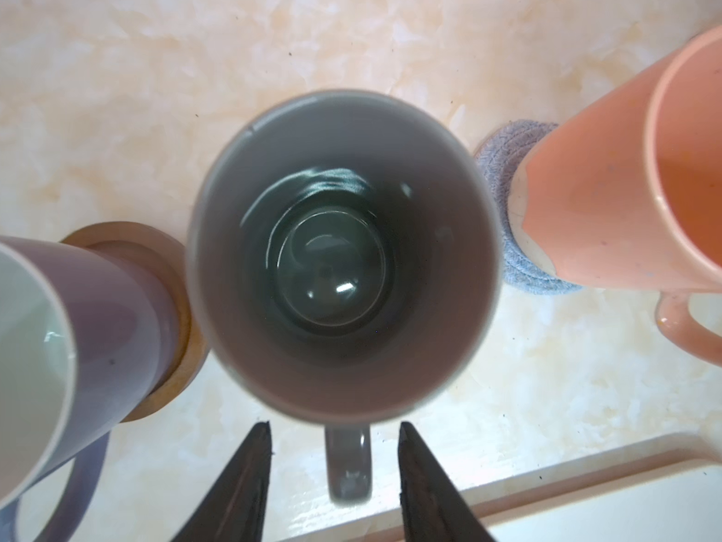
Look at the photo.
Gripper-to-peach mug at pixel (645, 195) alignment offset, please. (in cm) 10.9 right, 5.9 up
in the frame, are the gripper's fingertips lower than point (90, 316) yes
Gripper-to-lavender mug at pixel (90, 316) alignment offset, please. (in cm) 8.8 left, 2.0 up
